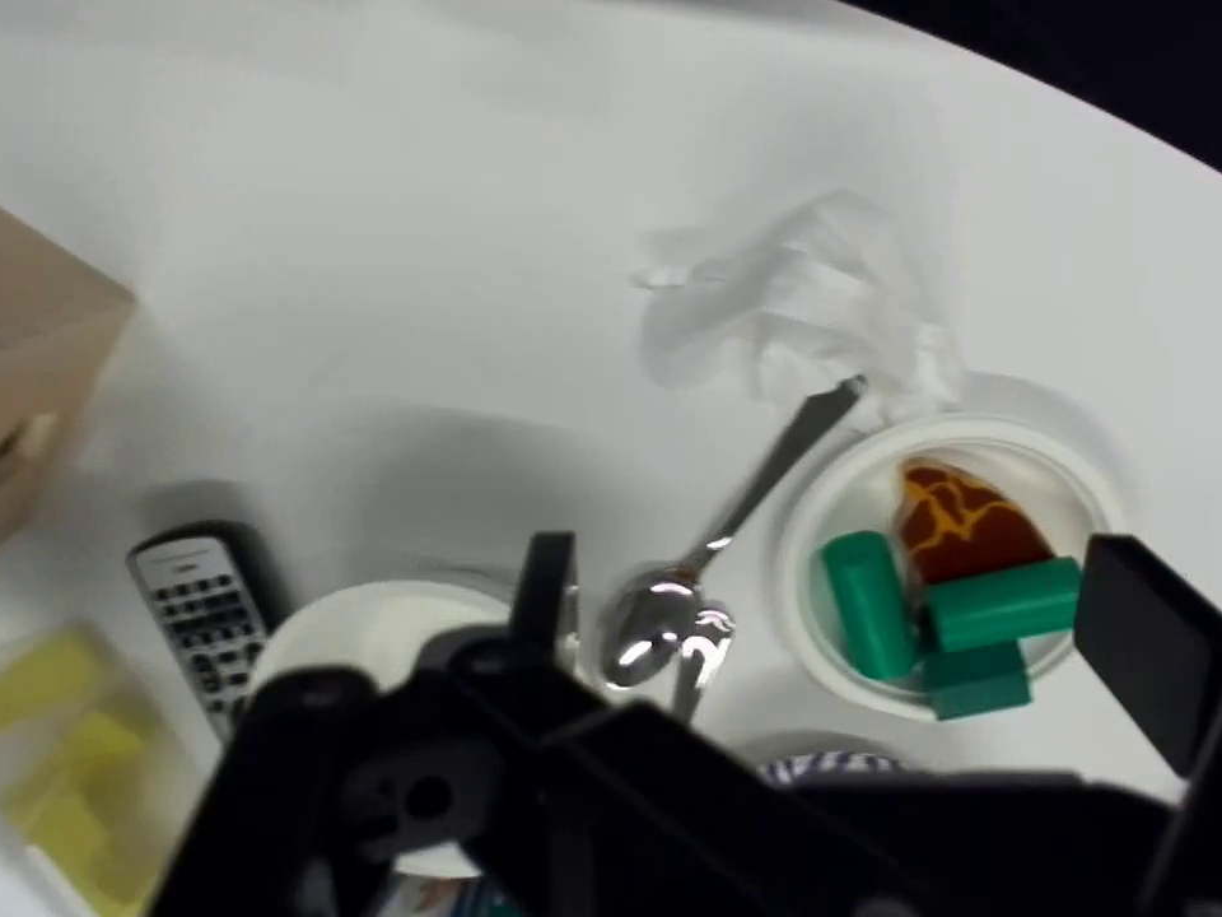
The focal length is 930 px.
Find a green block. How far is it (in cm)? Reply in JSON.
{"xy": [975, 679], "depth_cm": 38.6}
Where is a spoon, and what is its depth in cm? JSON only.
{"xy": [658, 603], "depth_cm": 42.6}
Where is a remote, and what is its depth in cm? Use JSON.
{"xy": [200, 568], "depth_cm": 41.7}
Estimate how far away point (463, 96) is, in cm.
35.7
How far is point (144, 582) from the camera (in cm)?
41.6
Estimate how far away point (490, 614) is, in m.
0.382
